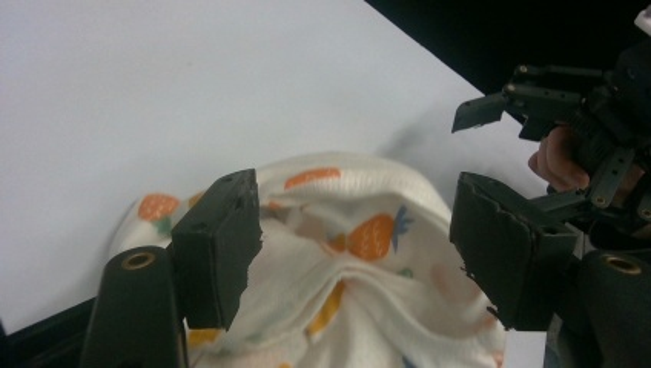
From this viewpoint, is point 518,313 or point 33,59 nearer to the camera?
point 518,313

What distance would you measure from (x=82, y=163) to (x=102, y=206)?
3.1cm

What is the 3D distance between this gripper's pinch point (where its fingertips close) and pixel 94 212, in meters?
0.15

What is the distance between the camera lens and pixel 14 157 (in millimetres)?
177

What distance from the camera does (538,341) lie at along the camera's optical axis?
0.25 metres

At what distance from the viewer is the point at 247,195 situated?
90mm

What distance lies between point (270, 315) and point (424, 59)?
0.39 meters

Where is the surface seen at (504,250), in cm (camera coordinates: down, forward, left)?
(1.5, 7.5, -4.1)

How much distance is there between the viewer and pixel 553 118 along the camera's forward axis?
0.24m

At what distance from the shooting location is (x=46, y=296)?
5.92 inches

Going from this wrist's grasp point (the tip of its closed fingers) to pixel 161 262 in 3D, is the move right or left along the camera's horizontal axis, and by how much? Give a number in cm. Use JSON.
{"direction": "left", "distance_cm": 4.2}

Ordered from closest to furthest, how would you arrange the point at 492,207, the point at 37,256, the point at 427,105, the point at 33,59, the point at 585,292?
1. the point at 585,292
2. the point at 492,207
3. the point at 37,256
4. the point at 33,59
5. the point at 427,105

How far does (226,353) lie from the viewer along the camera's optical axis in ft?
0.49

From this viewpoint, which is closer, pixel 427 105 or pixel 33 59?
pixel 33 59

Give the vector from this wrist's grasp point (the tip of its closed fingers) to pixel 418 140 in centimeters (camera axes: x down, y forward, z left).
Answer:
(-5.1, 21.6, -8.2)

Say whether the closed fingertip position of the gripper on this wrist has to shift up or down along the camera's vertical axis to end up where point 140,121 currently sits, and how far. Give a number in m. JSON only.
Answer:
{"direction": "up", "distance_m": 0.049}

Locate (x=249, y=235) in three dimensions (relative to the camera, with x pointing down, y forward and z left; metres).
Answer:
(0.013, 0.088, 0.020)

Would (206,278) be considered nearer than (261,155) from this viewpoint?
Yes

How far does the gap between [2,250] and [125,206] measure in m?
0.05

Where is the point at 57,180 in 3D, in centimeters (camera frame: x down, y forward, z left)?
(-0.2, 17.9, 14.5)

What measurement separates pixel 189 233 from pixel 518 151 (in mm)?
421

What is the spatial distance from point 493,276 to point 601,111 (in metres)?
0.21

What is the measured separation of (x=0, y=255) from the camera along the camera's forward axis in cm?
15.2

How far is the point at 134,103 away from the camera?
22.5 cm

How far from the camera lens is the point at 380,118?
32.5cm

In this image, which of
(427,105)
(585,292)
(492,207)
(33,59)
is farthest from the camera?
(427,105)
